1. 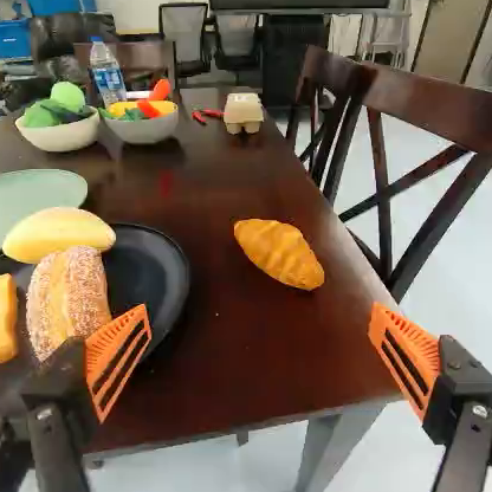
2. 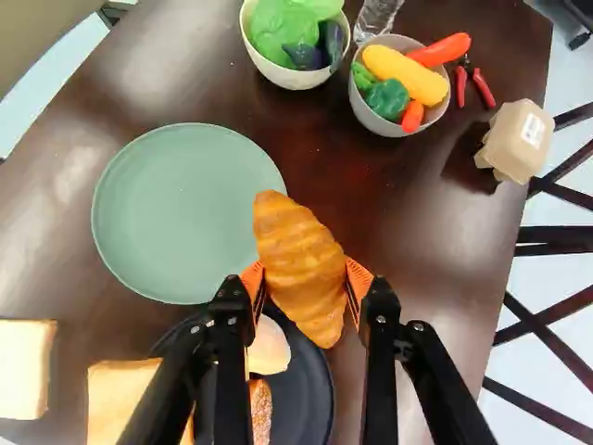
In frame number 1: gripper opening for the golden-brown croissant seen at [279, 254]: 6.3 centimeters
